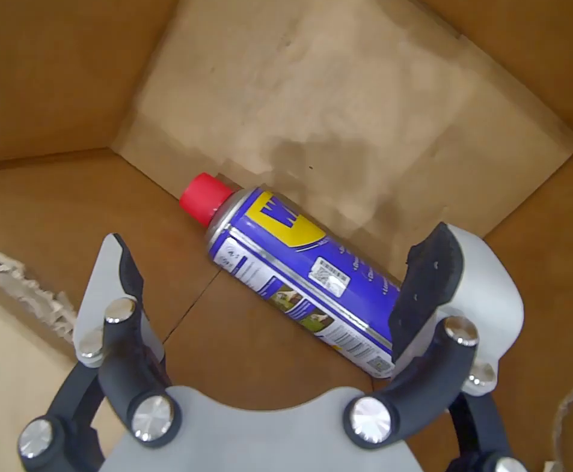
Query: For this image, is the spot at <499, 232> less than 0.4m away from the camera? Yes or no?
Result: yes
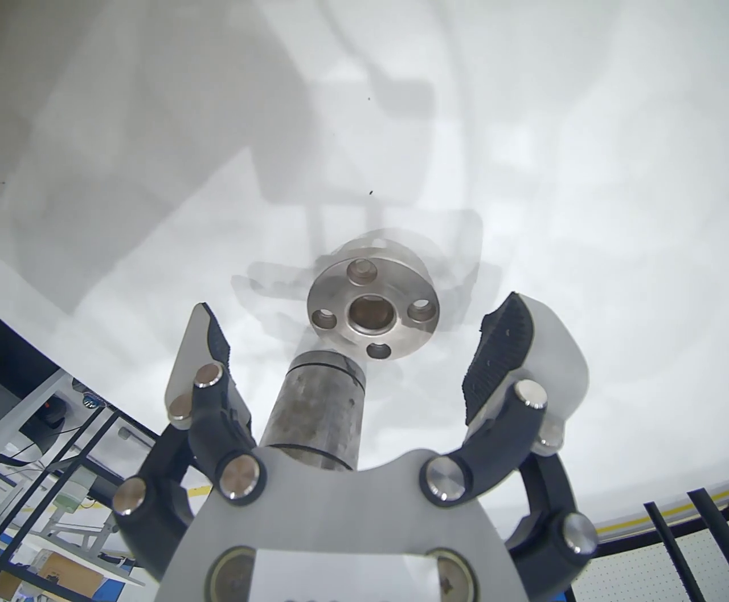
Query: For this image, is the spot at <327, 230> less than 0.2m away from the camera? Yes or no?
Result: yes
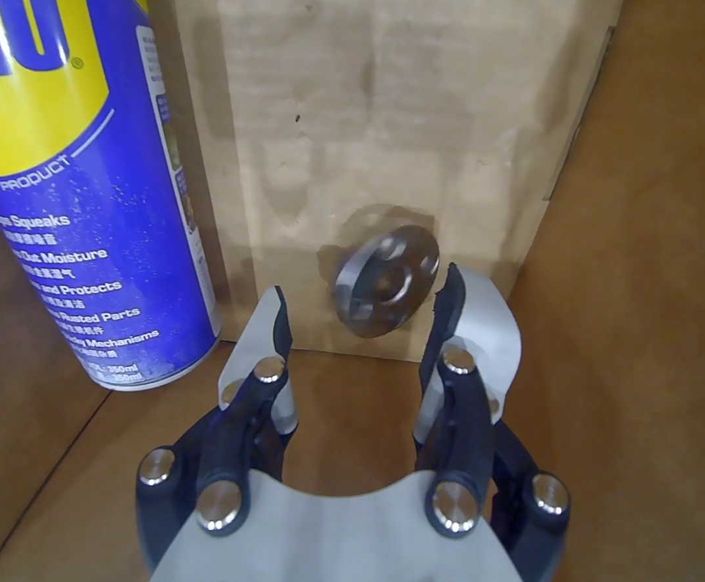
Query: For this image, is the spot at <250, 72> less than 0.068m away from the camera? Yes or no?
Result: no
